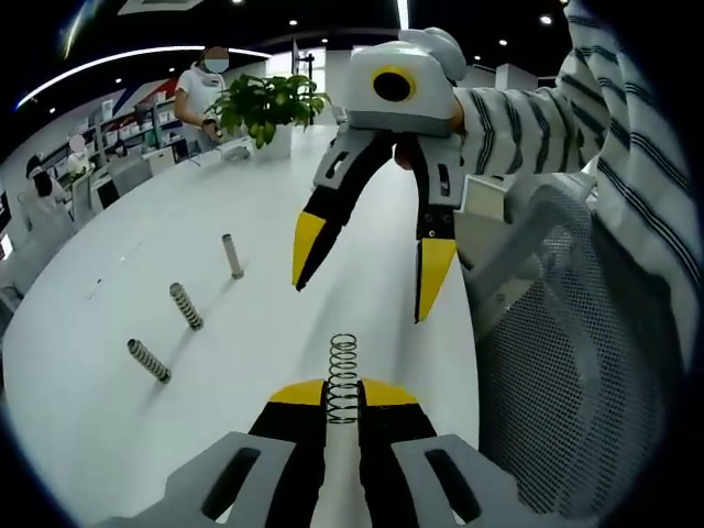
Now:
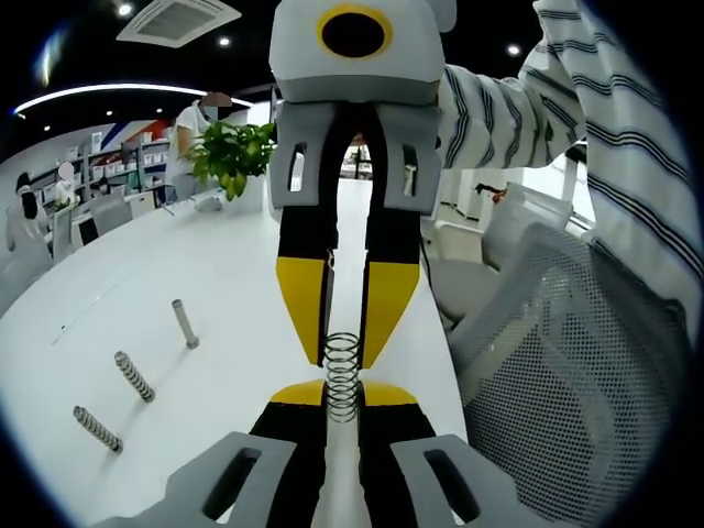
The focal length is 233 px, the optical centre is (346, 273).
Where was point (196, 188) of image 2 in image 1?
[219, 139]
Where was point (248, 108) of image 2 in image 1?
[266, 59]
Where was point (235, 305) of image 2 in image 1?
[275, 241]
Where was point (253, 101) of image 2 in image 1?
[271, 53]
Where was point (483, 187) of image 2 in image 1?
hidden
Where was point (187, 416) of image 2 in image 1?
[234, 339]
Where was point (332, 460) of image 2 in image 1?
[364, 371]
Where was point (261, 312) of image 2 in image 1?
hidden
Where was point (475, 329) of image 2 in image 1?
[490, 272]
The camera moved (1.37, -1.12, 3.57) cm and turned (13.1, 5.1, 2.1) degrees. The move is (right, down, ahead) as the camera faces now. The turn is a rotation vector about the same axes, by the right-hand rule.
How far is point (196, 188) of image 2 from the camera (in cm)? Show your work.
Same point in image 1: (219, 139)
Lens distortion: too large to triangulate
Estimated depth ≈ 118.7 cm
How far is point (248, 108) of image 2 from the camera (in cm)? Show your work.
Same point in image 1: (266, 59)
Lens distortion: too large to triangulate
Estimated depth ≈ 447.7 cm
